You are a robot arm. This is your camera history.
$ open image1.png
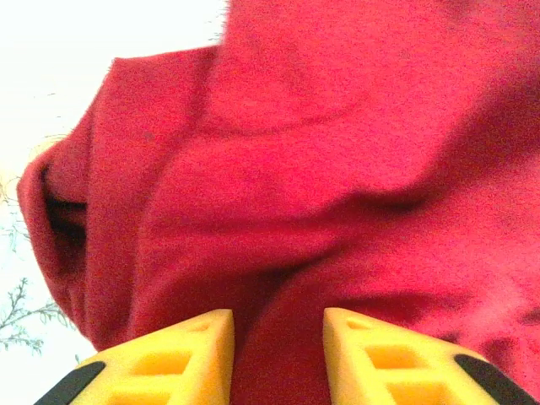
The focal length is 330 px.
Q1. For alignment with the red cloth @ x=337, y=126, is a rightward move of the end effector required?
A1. Yes.

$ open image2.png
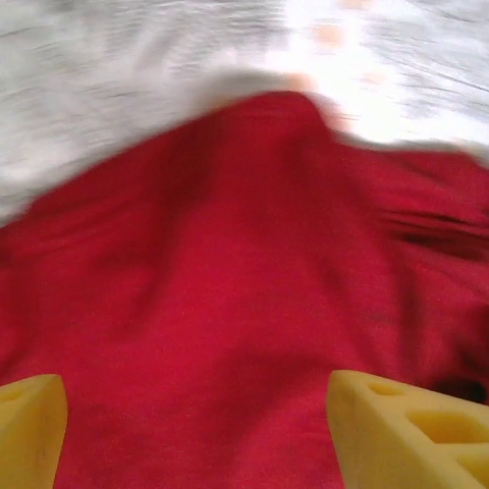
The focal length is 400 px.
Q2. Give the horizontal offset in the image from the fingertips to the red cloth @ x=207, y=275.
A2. Right: 7 millimeters.

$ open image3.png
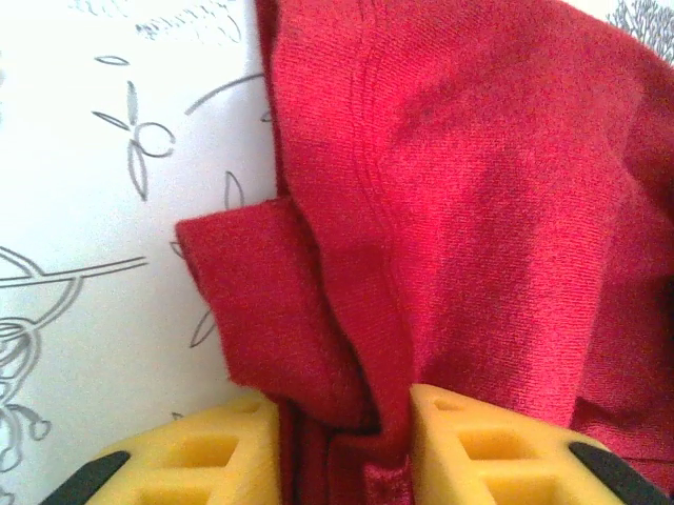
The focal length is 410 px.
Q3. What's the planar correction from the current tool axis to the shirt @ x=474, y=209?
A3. Right: 32 millimeters and up: 36 millimeters.

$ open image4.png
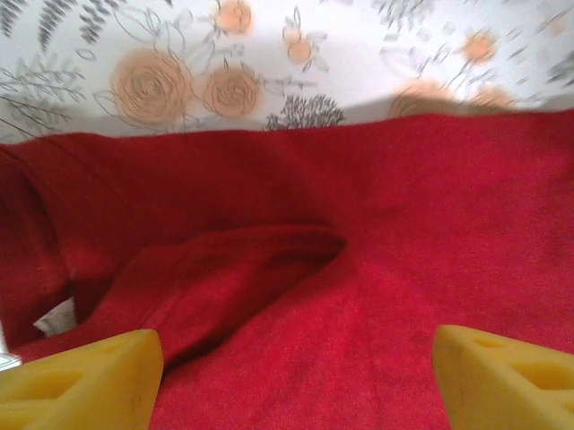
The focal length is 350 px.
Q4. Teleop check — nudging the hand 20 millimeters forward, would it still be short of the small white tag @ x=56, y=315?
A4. Yes.

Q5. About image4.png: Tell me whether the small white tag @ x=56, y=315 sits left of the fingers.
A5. Yes.

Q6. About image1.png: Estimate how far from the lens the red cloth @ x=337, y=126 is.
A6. 104 millimeters.

